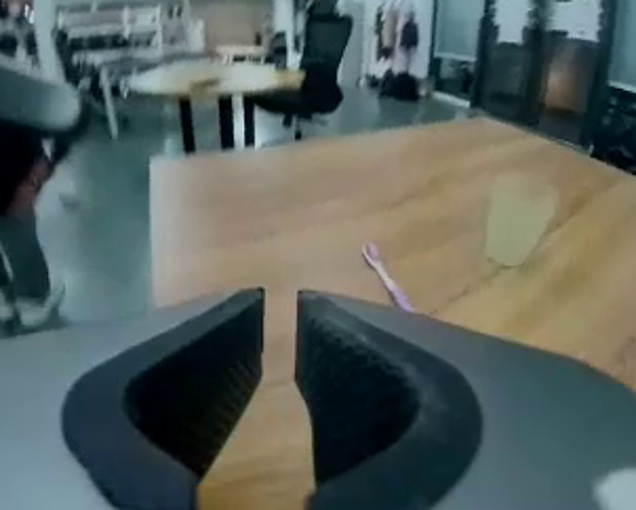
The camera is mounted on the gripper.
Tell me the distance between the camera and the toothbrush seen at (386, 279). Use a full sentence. The distance between the lens and the toothbrush seen at (386, 279) is 0.34 m.
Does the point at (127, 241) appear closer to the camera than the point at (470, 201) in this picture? Nope
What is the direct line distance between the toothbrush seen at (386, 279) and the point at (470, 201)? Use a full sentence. In the real scene, the toothbrush seen at (386, 279) and the point at (470, 201) are separated by 0.24 m, point to point.
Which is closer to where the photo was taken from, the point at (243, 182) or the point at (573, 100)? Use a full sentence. The nearer to the camera, of the point at (243, 182) and the point at (573, 100), is the point at (243, 182).
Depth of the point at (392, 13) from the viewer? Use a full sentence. From where the picture was taken, the point at (392, 13) is about 3.41 m away.
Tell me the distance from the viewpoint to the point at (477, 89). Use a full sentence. Measured from the camera, the point at (477, 89) is 3.32 m away.
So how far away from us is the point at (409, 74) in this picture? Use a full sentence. The distance from the camera to the point at (409, 74) is 3.59 m.
